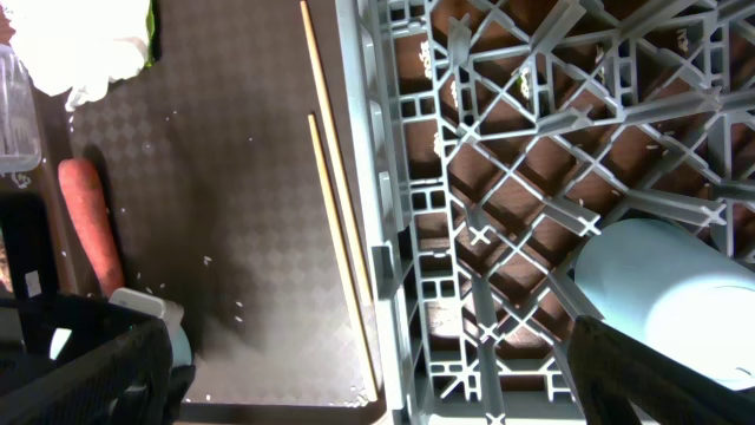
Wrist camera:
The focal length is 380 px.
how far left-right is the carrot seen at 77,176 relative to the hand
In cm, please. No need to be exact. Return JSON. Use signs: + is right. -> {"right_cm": -26}
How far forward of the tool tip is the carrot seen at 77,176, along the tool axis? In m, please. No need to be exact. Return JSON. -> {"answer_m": 0.24}
